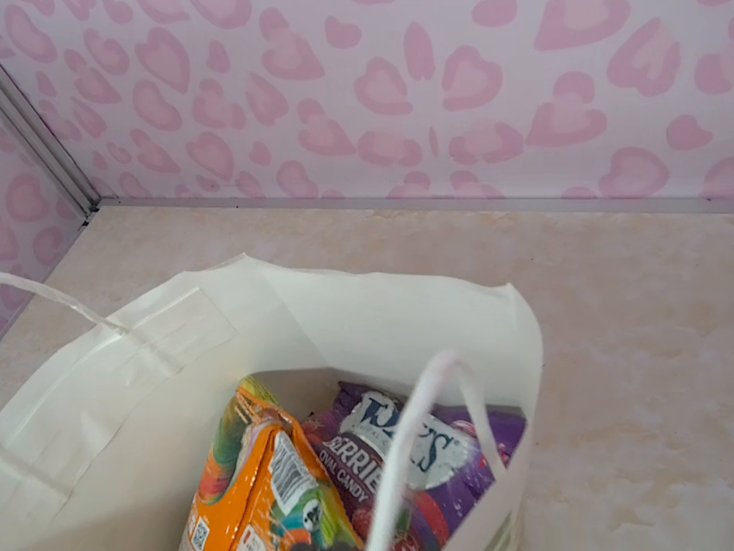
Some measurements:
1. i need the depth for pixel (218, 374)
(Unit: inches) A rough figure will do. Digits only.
10
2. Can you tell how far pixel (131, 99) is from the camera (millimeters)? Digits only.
662
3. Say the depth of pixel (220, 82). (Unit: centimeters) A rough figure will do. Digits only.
60
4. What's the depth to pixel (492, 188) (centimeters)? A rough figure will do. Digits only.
60
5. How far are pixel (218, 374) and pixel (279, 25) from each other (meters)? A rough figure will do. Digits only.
0.40
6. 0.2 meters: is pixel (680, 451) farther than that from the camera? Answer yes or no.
Yes.
